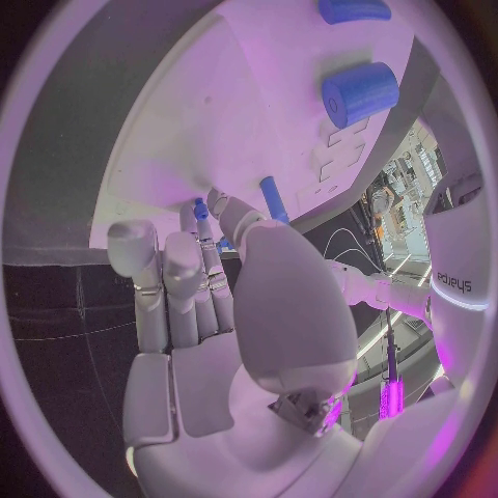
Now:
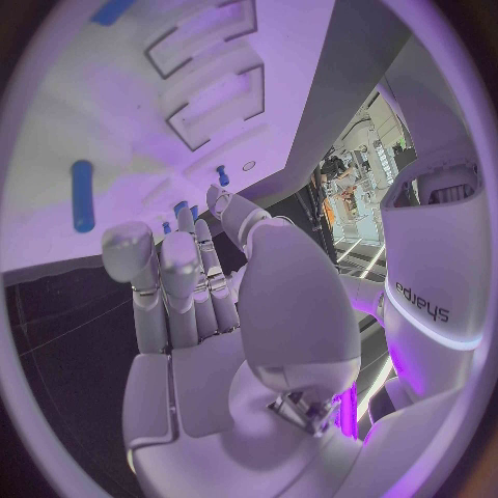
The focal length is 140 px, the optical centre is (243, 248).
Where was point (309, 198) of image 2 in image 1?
[361, 213]
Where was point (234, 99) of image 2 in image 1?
[348, 155]
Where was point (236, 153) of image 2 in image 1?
[329, 180]
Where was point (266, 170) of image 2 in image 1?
[338, 191]
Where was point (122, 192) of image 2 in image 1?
[260, 199]
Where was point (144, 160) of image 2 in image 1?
[286, 180]
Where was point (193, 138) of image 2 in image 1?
[324, 173]
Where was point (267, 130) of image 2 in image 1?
[349, 165]
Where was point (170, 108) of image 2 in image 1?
[324, 157]
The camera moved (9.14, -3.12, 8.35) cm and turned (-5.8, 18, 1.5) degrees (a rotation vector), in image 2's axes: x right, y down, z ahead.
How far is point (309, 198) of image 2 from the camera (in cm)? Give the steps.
Match in image 1: (361, 213)
Lens distortion: too large to triangulate
Depth by eye: about 74.2 cm
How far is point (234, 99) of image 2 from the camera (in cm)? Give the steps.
Match in image 1: (348, 155)
Lens distortion: too large to triangulate
Depth by eye: about 7.5 cm
